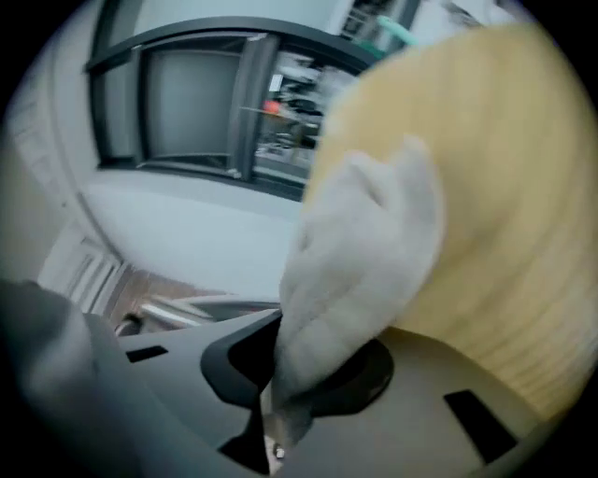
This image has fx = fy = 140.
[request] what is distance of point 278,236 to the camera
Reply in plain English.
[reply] The range from the camera to point 278,236 is 82.3 centimetres.
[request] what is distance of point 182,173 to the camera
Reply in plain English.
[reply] The range from the camera to point 182,173 is 70.4 centimetres.
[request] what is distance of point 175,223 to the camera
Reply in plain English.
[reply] The range from the camera to point 175,223 is 70.7 centimetres.
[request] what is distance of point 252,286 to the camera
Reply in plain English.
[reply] The range from the camera to point 252,286 is 123.3 centimetres.
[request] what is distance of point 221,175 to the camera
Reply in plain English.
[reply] The range from the camera to point 221,175 is 77.8 centimetres.
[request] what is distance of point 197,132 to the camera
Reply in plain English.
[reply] The range from the camera to point 197,132 is 70.9 centimetres.
